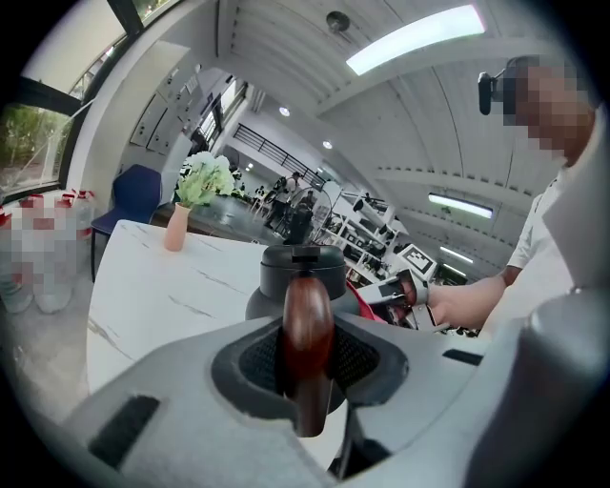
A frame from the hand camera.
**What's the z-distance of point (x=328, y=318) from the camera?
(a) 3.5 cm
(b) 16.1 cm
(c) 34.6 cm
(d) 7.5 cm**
(d)

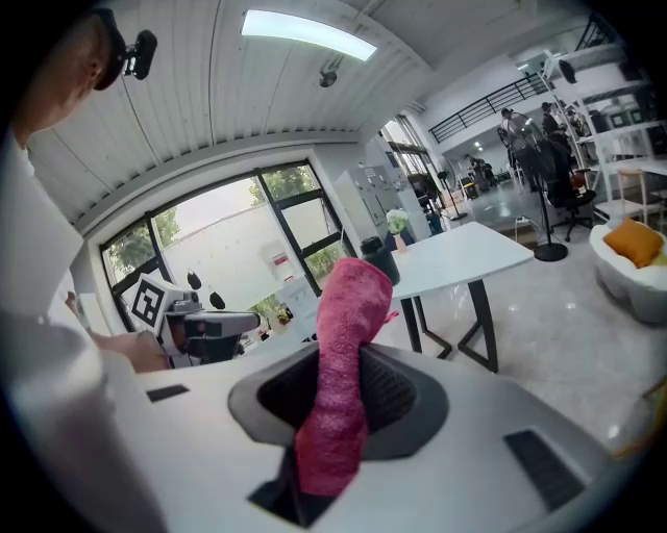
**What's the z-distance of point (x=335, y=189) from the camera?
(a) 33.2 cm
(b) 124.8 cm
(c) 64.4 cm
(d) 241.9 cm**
(d)

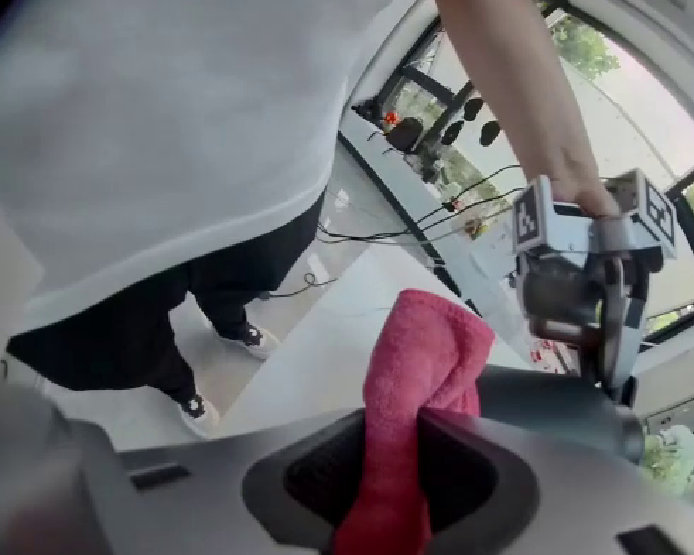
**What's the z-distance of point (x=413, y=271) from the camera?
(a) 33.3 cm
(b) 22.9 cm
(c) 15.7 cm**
(a)

